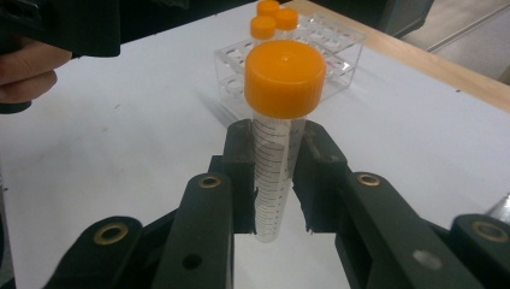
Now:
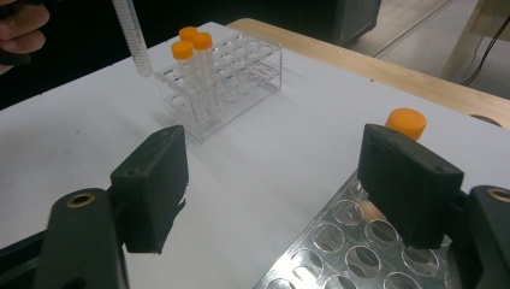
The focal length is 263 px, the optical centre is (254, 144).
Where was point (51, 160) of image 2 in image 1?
[86, 135]
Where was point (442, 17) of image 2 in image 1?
[499, 23]
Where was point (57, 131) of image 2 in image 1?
[94, 102]
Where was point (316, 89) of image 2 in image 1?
[391, 93]
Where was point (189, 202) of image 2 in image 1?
hidden
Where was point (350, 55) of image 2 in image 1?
[425, 57]
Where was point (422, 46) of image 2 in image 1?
[472, 53]
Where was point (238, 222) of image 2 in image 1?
[303, 246]
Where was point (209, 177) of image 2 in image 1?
hidden
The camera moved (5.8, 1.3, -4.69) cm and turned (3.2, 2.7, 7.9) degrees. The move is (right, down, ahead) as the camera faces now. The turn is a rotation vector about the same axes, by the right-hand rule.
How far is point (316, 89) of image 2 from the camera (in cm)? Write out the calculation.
Same point in image 1: (391, 93)
Lens distortion: small
With the camera's turn undone = (391, 93) rotated by (-3.2, -2.7, -7.9) degrees = (367, 92)
Parallax in x = 367 - 316 = 51 px
Pixels from centre = 367 - 254 = 113 px
Depth = (focal length * move right - pixels from centre * move ahead) / parallax = (263 * 5.8 - 113 * (-4.69)) / 51 = (1525.4 - (-529.97)) / 51 = 2055.37 / 51 = 40.3 cm
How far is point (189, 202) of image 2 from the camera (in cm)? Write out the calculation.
Same point in image 1: hidden, so can't triangulate
Depth by eye ~ 27.8 cm
